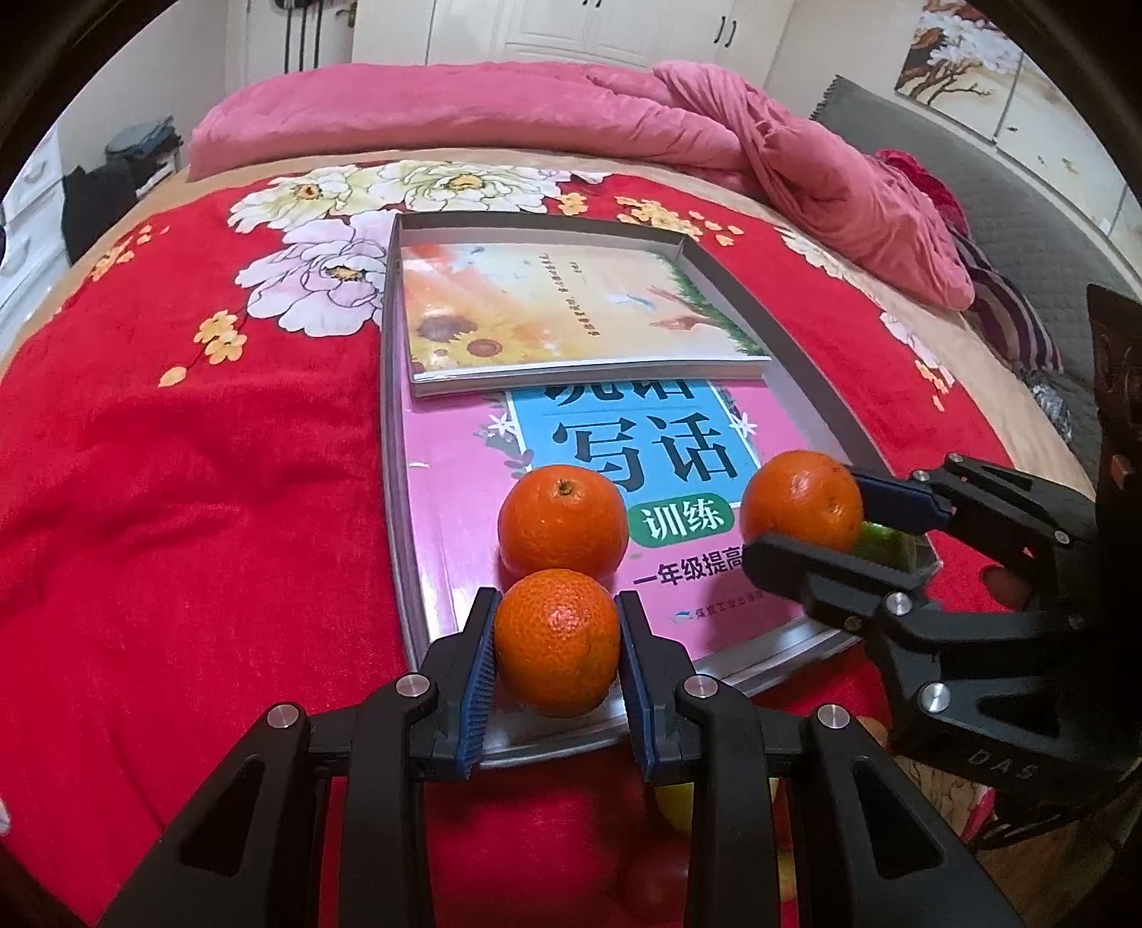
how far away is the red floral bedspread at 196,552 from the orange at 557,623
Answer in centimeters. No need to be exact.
about 15 cm
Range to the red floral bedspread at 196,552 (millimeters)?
about 128 mm
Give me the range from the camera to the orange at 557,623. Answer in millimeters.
about 94 mm
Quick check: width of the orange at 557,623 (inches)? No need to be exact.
about 1 in
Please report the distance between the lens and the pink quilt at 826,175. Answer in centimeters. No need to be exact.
about 43 cm
